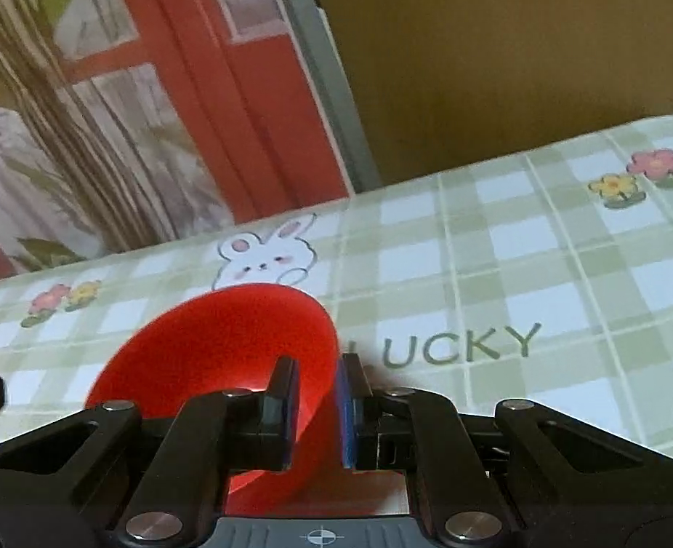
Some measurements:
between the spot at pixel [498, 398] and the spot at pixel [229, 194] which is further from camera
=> The spot at pixel [229, 194]
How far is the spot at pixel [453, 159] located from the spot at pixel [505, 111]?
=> 5.8 cm
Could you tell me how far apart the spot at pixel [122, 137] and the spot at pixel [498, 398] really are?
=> 35.9 cm
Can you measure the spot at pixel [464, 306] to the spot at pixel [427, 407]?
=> 18.4 cm
